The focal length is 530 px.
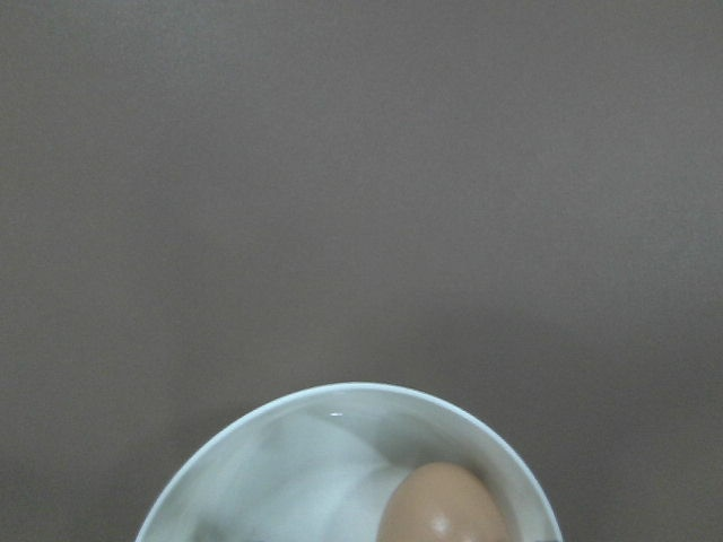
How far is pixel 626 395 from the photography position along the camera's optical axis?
8.04 inches

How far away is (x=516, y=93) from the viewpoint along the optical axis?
0.679ft

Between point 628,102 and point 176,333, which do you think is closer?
point 176,333

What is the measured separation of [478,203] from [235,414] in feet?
0.388

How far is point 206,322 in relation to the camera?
18.4 cm

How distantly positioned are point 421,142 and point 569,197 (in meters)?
0.063

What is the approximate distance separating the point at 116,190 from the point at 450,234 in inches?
4.75

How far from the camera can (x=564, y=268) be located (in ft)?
0.671

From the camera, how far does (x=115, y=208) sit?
18.3 centimetres

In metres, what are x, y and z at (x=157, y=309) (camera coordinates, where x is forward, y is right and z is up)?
(0.182, -0.071, -0.012)

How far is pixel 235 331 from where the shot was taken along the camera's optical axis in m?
0.185

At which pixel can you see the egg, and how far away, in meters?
[443, 508], 0.156 meters

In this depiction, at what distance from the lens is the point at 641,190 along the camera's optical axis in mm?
212

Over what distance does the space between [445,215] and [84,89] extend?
5.38 inches

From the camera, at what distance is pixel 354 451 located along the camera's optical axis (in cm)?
18.5

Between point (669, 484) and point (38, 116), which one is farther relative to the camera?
point (669, 484)

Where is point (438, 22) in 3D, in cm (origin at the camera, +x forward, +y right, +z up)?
(20.4, 3.0, 9.8)
